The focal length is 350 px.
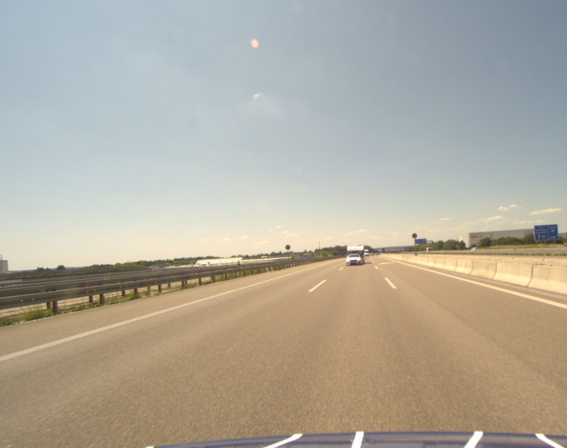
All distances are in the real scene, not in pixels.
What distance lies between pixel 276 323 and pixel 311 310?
1.80m

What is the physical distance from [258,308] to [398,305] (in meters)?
4.37

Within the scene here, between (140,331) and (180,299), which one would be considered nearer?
(140,331)

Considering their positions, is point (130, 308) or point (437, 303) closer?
point (437, 303)

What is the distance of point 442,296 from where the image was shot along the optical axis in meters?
11.1

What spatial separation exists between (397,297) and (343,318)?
3.93 metres

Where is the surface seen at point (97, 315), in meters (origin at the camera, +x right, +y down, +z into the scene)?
(-5.60, 2.93, 12.32)

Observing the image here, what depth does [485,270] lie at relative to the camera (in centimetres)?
1599

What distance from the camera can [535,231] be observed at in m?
65.1

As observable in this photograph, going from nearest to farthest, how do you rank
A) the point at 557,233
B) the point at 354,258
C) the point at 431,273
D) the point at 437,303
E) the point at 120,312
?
the point at 437,303
the point at 120,312
the point at 431,273
the point at 354,258
the point at 557,233

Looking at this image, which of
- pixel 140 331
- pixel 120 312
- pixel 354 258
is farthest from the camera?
pixel 354 258

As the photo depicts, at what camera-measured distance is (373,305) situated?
10079 mm

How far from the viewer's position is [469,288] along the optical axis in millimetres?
12624

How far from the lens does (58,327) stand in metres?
10.5

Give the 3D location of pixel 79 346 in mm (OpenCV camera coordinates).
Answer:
(-3930, 2494, 7882)

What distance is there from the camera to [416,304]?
9747mm

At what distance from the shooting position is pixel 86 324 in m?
10.6

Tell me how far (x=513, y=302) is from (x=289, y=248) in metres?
44.2

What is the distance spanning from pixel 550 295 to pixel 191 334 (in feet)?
34.3

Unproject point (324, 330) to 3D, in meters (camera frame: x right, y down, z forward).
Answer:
(0.92, 2.29, 7.41)

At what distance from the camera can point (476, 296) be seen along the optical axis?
10362 mm

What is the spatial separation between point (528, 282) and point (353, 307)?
6.97m

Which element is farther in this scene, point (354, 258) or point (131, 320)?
point (354, 258)
